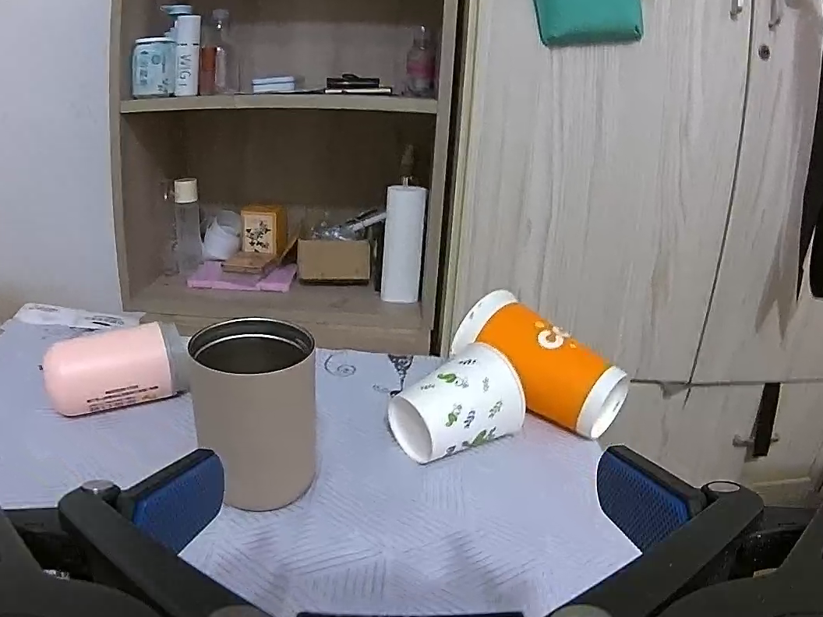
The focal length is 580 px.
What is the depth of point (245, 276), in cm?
90.5
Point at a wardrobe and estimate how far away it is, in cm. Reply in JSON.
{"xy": [727, 132], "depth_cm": 65.7}
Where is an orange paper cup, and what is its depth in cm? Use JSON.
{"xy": [545, 375], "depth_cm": 43.0}
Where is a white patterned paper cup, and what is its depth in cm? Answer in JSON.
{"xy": [457, 400], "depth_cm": 38.1}
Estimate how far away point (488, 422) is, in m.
0.39
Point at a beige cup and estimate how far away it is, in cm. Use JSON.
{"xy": [253, 411], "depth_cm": 30.0}
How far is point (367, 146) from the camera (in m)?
0.99
